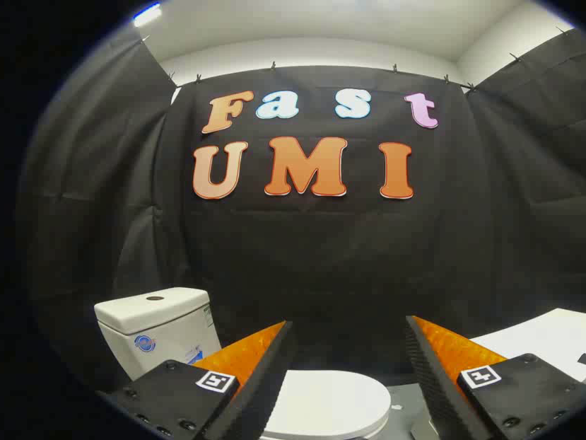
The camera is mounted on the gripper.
[request] Is the distance from the camera to the point at column 192, row 355 smaller than the distance from the camera to the point at column 218, row 300? (Y/N)
[reply] Y
[request] From this vantage point, how far off is the point at column 241, row 108, in centimetres? Say it as you would aloud.
[reply] one hundred twenty-six centimetres
[request] the depth at the point at column 277, row 170, in centimetres? Say it as you would aloud.
[reply] one hundred fifteen centimetres
